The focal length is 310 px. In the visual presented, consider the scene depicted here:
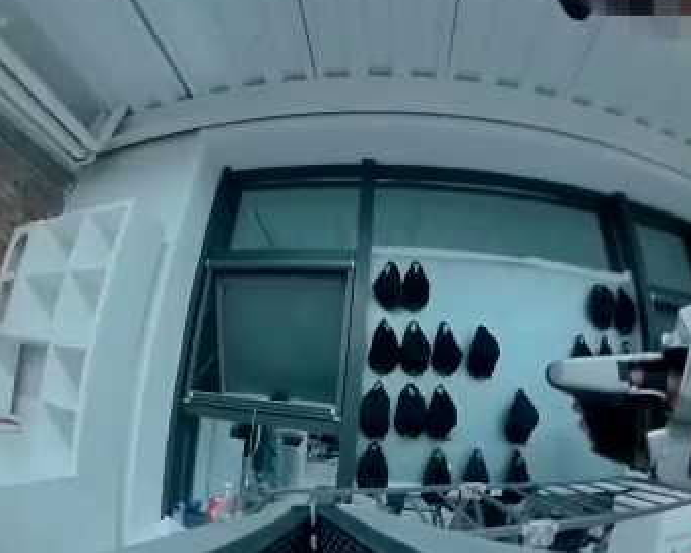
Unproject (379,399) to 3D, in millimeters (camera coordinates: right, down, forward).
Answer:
(167, 573, 1367)

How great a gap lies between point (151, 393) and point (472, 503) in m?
1.480

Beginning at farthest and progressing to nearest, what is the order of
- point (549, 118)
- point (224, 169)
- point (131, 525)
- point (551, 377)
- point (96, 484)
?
point (224, 169), point (549, 118), point (131, 525), point (96, 484), point (551, 377)

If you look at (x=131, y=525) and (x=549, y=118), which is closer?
(x=131, y=525)

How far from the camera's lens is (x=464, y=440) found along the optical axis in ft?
4.334

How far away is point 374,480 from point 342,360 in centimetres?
59.5

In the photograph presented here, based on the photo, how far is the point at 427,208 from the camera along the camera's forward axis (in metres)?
2.003

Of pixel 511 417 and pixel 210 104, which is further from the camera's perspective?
pixel 210 104

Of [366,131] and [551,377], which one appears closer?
[551,377]

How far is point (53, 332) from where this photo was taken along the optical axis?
0.986 metres

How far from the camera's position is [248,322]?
1.769m

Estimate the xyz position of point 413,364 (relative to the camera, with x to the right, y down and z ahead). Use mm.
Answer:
(340, 423, 1451)

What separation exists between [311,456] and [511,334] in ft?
4.102

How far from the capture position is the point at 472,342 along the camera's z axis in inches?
58.02

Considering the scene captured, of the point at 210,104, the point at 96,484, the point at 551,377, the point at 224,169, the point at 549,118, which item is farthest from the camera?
the point at 224,169

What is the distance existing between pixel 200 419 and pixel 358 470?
3.288 ft

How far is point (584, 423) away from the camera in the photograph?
0.246 metres

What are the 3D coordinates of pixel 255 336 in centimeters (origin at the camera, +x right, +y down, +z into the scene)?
(-53.7, 34.5, 174.7)

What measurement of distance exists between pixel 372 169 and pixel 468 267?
821 mm

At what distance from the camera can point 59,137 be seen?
57.96 inches

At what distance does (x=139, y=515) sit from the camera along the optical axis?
3.167ft

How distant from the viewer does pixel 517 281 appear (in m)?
1.656

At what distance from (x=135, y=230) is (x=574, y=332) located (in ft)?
7.457
